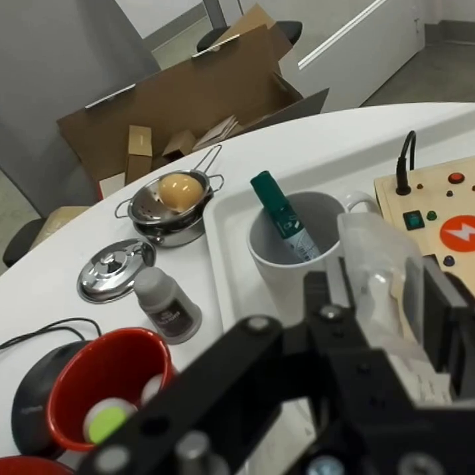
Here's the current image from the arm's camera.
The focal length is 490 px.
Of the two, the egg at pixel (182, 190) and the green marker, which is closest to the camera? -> The green marker
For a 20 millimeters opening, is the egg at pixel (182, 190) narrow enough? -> No
